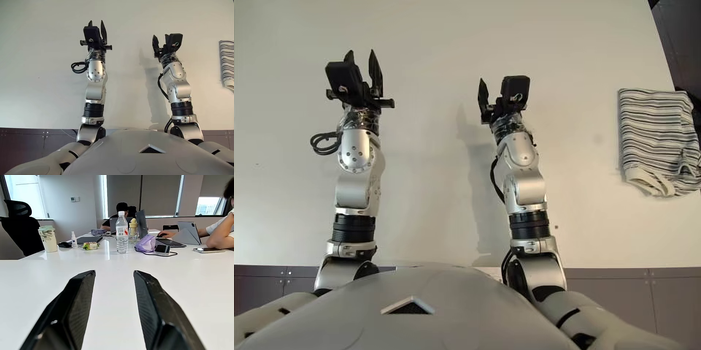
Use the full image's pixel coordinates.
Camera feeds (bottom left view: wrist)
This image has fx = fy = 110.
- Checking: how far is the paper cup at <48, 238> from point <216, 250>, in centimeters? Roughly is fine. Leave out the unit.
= 93
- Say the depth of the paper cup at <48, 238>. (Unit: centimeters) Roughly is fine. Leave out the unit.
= 62
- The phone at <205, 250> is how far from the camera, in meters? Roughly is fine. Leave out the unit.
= 0.61
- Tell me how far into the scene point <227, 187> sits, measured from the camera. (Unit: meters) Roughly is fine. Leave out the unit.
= 0.73
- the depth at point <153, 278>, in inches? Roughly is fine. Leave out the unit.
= 3
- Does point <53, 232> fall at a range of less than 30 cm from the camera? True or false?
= false
